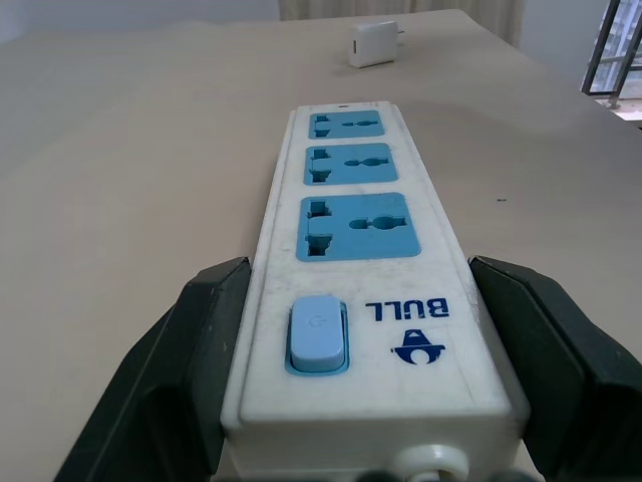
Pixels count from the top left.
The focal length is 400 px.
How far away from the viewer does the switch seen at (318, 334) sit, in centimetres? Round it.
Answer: 8 centimetres
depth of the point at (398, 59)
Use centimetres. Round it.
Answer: 39 centimetres
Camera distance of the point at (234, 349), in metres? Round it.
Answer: 0.08 metres
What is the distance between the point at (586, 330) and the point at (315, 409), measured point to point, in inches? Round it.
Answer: 2 inches
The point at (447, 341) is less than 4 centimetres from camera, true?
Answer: no
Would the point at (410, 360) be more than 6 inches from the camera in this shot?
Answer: no
